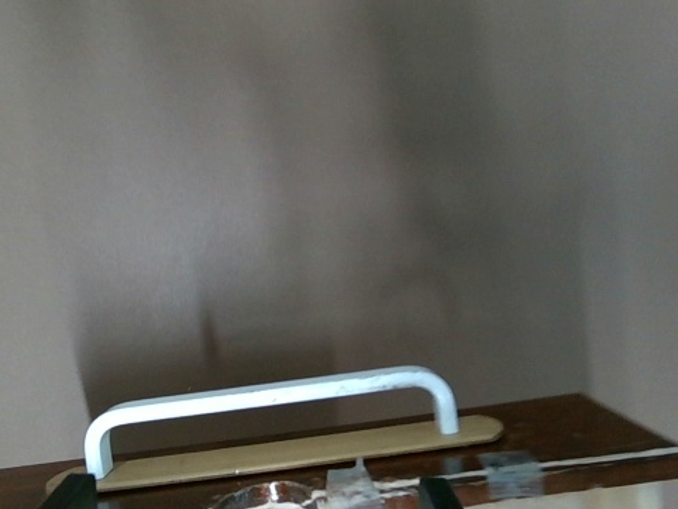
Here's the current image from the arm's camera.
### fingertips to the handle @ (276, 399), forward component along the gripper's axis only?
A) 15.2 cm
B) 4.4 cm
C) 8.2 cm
C

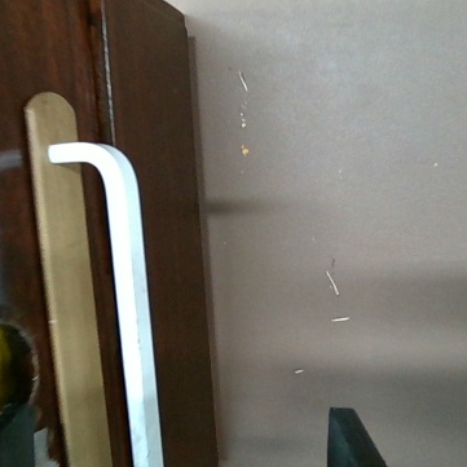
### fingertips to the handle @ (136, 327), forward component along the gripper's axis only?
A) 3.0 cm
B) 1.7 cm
A

